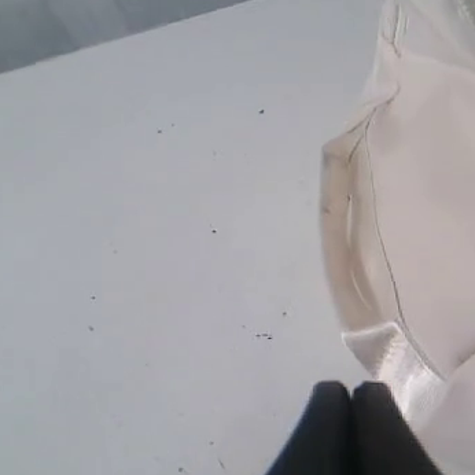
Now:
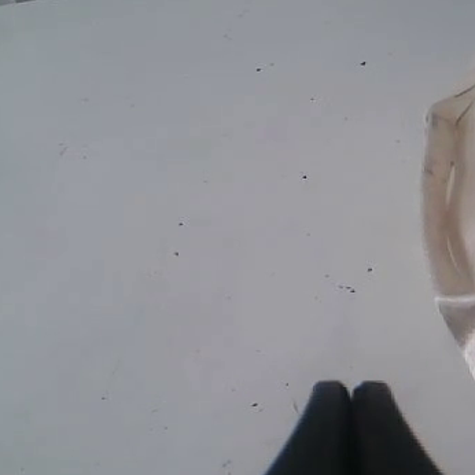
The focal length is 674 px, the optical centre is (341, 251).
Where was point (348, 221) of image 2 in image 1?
[259, 269]
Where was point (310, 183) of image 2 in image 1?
[220, 236]
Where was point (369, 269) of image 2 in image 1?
[284, 313]
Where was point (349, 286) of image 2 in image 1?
[266, 333]
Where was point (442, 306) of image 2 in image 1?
[349, 342]
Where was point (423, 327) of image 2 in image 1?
[340, 363]
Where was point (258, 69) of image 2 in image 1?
[160, 131]
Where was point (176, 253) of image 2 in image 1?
[91, 328]
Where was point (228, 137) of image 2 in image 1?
[135, 203]
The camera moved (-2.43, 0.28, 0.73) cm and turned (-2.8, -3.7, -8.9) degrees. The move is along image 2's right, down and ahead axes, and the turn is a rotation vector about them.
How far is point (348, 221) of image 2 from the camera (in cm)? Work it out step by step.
Same point in image 1: (259, 269)
Lens distortion: small
With the camera's turn undone = (259, 269) rotated by (2.8, 3.7, 8.9) degrees = (303, 227)
Disparity in x = 303 - 348 = -45 px
Pixels from centre = 303 - 341 = -38 px
Depth = (focal length * move right - pixels from centre * move ahead) / disparity = (674 * (-2.43) - (-38) * 0.73) / (-45) = (-1637.82 - (-27.74)) / (-45) = -1610.08 / (-45) = 35.8 cm
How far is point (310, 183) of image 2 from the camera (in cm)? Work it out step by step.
Same point in image 1: (220, 236)
Lens distortion: small
With the camera's turn undone = (220, 236) rotated by (2.8, 3.7, 8.9) degrees = (270, 188)
Disparity in x = 270 - 310 = -40 px
Pixels from centre = 270 - 341 = -71 px
Depth = (focal length * move right - pixels from centre * move ahead) / disparity = (674 * (-2.43) - (-71) * 0.73) / (-40) = (-1637.82 - (-51.83)) / (-40) = -1585.99 / (-40) = 39.6 cm
